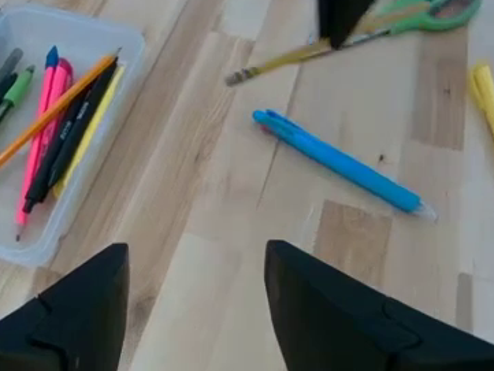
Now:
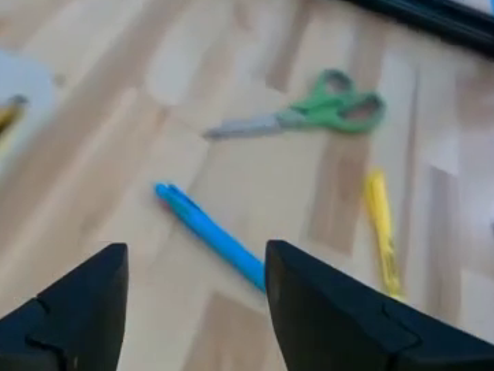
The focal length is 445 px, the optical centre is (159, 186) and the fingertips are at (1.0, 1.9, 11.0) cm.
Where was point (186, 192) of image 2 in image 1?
[284, 114]
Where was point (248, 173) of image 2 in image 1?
[341, 87]
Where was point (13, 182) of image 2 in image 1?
[123, 131]
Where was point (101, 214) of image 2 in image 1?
[209, 145]
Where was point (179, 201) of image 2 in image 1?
[279, 123]
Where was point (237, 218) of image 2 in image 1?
[338, 130]
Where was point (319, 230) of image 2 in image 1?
[422, 132]
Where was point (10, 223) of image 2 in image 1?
[128, 166]
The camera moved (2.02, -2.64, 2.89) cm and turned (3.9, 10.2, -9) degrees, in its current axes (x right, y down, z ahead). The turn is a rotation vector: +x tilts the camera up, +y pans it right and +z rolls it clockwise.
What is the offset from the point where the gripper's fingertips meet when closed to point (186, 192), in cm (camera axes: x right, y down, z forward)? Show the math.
In image 1: (284, 114)
Lens distortion: small
Without the rotation = (284, 114) rotated by (-3.9, -10.2, 9) degrees = (208, 160)
Shift in y = 160 - 192 = -32 px
Pixels from centre = 160 - 186 = -26 px
Depth = (focal length × move down - pixels from centre × move ahead) / shift = (445 × (-2.64) - (-26) × 2.89) / (-32) = (-1174.8 - (-75.14)) / (-32) = -1099.66 / (-32) = 34.4 cm
Right of the camera = (x - centre x) × depth / focal length = (186 - 159) × 34.4 / 445 = 2.1 cm
Down from the camera = (y - centre y) × depth / focal length = (192 - 186) × 34.4 / 445 = 0.5 cm
From the fingertips = (right, down, depth) - fingertips = (2.1, 0.5, 34.4) - (1.0, 1.9, 11.0) = (1.1, -1.4, 23.4) cm
Between the fingers? no
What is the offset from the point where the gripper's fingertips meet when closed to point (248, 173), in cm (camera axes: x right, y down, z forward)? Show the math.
In image 1: (341, 87)
Lens distortion: small
Without the rotation = (341, 87) rotated by (-3.9, -10.2, 9) degrees = (263, 145)
Shift in y = 145 - 173 = -28 px
Pixels from centre = 145 - 186 = -41 px
Depth = (focal length × move down - pixels from centre × move ahead) / shift = (445 × (-2.64) - (-41) × 2.89) / (-28) = (-1174.8 - (-118.49)) / (-28) = -1056.31 / (-28) = 37.7 cm
Right of the camera = (x - centre x) × depth / focal length = (248 - 159) × 37.7 / 445 = 7.5 cm
Down from the camera = (y - centre y) × depth / focal length = (173 - 186) × 37.7 / 445 = -1.1 cm
From the fingertips = (right, down, depth) - fingertips = (7.5, -1.1, 37.7) - (1.0, 1.9, 11.0) = (6.5, -3.0, 26.7) cm
Between the fingers? no
